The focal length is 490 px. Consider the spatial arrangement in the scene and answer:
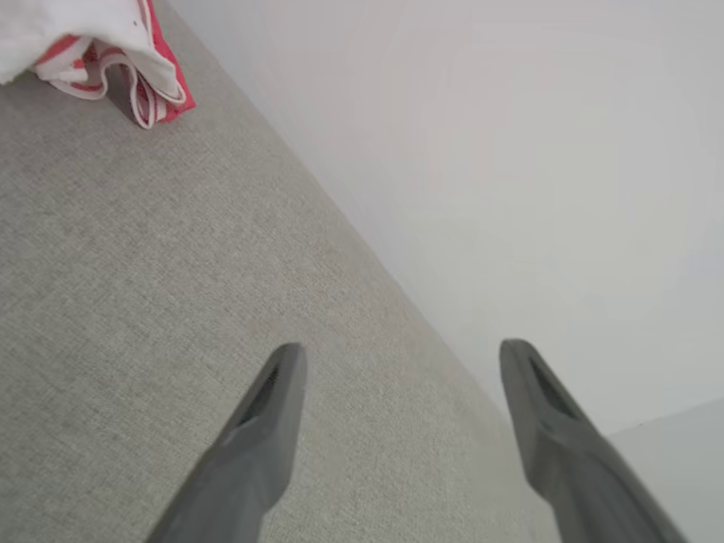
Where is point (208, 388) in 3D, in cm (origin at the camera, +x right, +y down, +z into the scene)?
(-6.6, 5.1, 21.7)

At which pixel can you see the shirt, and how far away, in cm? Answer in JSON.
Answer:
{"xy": [22, 7], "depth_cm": 15.9}

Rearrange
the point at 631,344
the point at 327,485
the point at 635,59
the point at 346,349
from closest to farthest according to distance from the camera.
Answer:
the point at 327,485
the point at 346,349
the point at 635,59
the point at 631,344

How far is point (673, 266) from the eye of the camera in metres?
0.579

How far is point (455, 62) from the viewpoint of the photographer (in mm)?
490

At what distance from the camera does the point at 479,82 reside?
49.8 cm

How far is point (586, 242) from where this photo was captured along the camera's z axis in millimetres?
582

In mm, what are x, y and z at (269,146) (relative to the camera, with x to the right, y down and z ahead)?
(-67, -92, 366)

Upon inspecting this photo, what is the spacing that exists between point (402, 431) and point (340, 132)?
35.4 cm

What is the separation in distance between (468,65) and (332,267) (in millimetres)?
284

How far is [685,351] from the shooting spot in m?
0.653

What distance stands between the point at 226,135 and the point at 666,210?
0.494 m

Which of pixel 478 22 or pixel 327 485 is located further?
pixel 478 22

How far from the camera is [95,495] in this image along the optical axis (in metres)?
0.166

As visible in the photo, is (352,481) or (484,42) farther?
(484,42)

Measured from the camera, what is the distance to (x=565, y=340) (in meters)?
0.681

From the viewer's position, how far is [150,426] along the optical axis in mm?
190

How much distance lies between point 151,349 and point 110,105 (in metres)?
0.133
